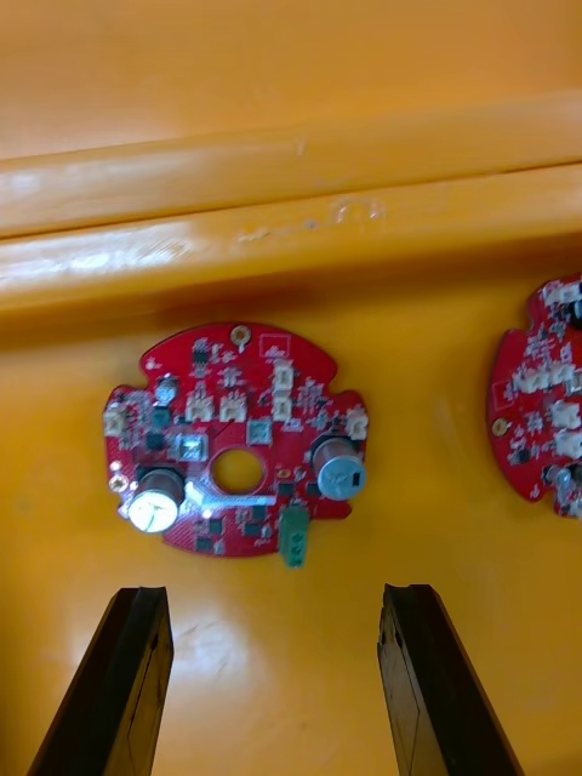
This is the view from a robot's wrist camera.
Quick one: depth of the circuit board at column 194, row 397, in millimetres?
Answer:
From where the picture was taken, the circuit board at column 194, row 397 is about 162 mm away.
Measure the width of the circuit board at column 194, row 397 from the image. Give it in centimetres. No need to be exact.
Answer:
A gripper closing on the circuit board at column 194, row 397 needs an opening of about 9 cm.
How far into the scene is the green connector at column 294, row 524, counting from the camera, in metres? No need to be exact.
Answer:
The camera sees the green connector at column 294, row 524 at a depth of 0.17 m.
